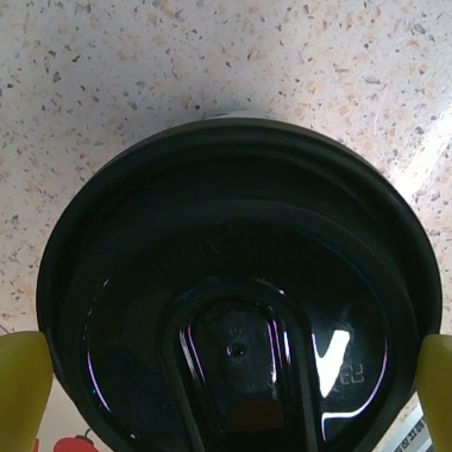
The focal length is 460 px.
In gripper coordinates, the offset from the fingertips to the takeout coffee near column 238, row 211 is 1 millimetre right, 32 millimetres up and 4 millimetres forward.
